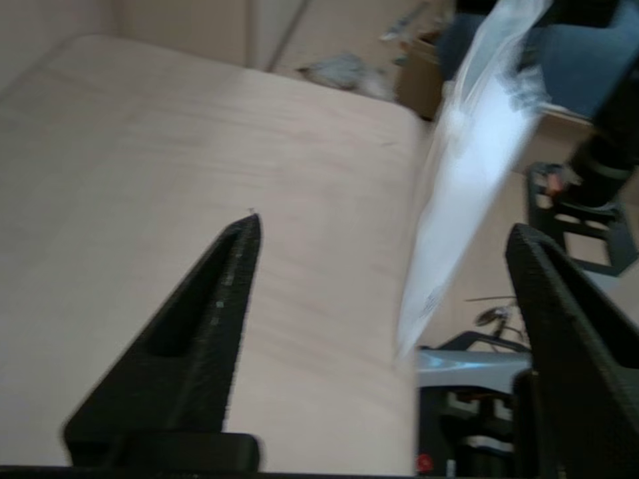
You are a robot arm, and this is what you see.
camera-to-surface at (424,106) distance - 61.2 inches
the surface at (245,82) range from camera - 17.1 inches
further back: the surface at (146,106) or the surface at (325,57) - the surface at (325,57)
straight-line distance the surface at (424,106) to the surface at (146,106) - 52.4 inches
farther object (the surface at (181,264) | the surface at (362,417)) - the surface at (181,264)
3D dist the surface at (181,264) to the surface at (119,267) - 1.5 inches
3D dist the surface at (325,57) to the surface at (362,417) - 67.8 inches
camera range to the surface at (119,267) - 11.4 inches
